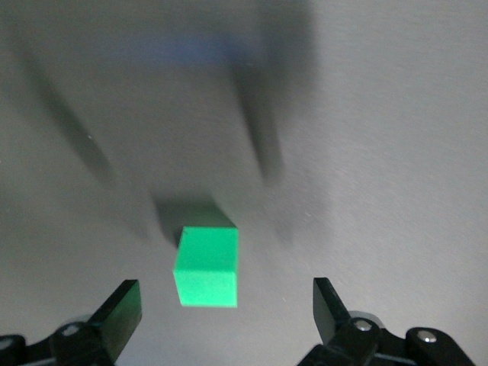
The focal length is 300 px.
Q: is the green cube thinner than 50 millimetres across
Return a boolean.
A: true
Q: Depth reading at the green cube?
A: 167 millimetres
